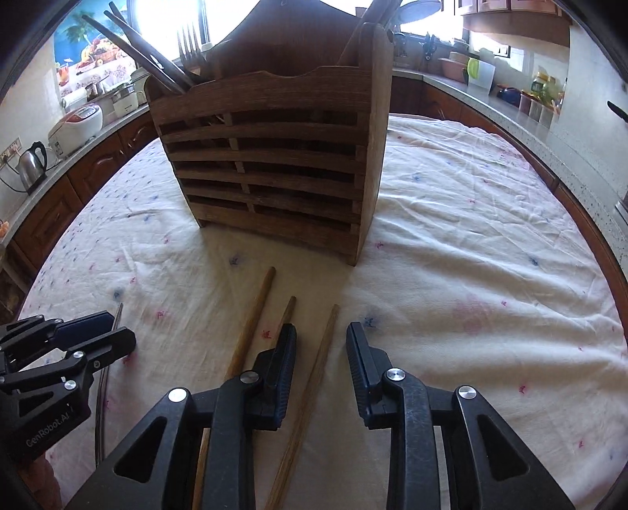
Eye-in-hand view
Tell which is farther away: the point at [345, 396] or the point at [406, 403].

The point at [345, 396]

How far off is the point at [139, 217] from whoever took this picture?

0.210 m

Between the point at [326, 254] and the point at [406, 403], how far is it?

0.116 m

Judge whether the point at [308, 173] lies more than 0.07 m away from the camera.

Yes

closer to camera: the point at [217, 402] or the point at [326, 254]?

The point at [217, 402]

